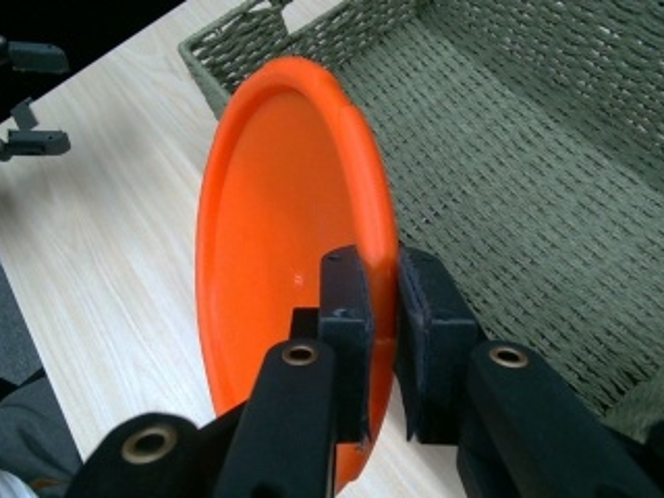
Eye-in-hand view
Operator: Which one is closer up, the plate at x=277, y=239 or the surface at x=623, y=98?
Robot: the plate at x=277, y=239
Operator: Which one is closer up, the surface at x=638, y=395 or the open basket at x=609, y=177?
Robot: the surface at x=638, y=395
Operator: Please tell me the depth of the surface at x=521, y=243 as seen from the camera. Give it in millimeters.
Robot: around 348 millimeters
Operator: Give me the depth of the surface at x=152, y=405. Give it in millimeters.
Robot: around 357 millimeters
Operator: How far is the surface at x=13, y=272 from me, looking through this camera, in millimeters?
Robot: around 437 millimeters
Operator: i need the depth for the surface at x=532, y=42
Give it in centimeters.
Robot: around 39.1 centimeters
